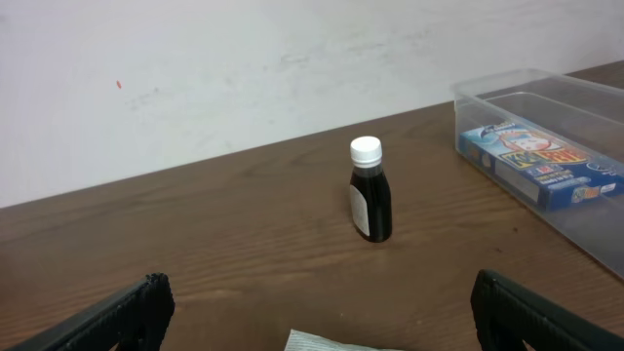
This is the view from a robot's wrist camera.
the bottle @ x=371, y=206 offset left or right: right: 2.3in
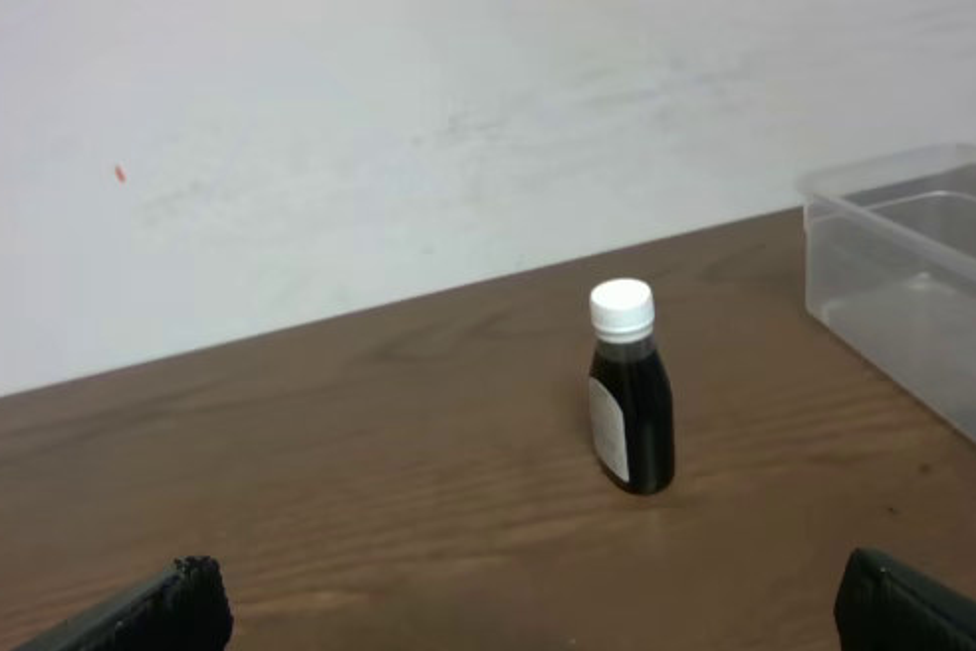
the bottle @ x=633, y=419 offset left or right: right: 2.3in
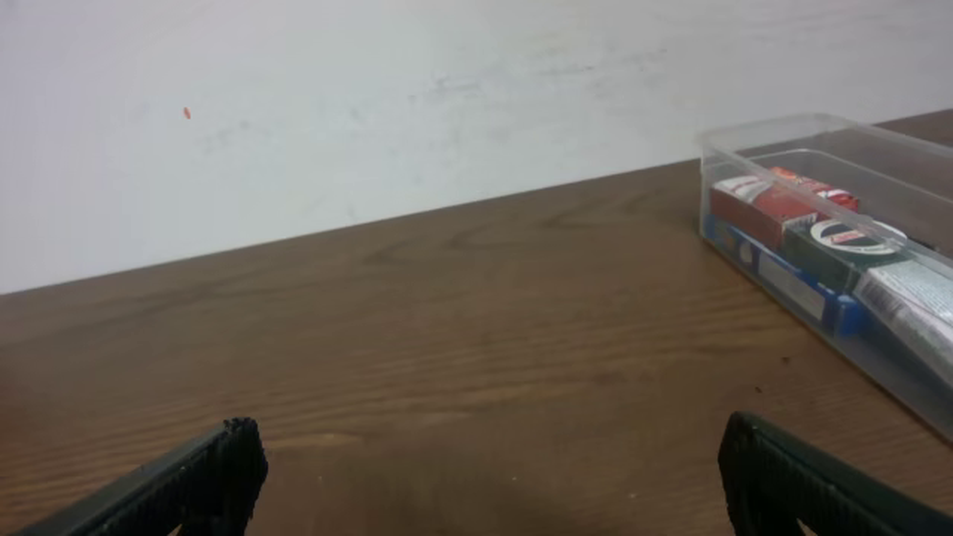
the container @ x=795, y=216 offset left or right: right: 9.5in
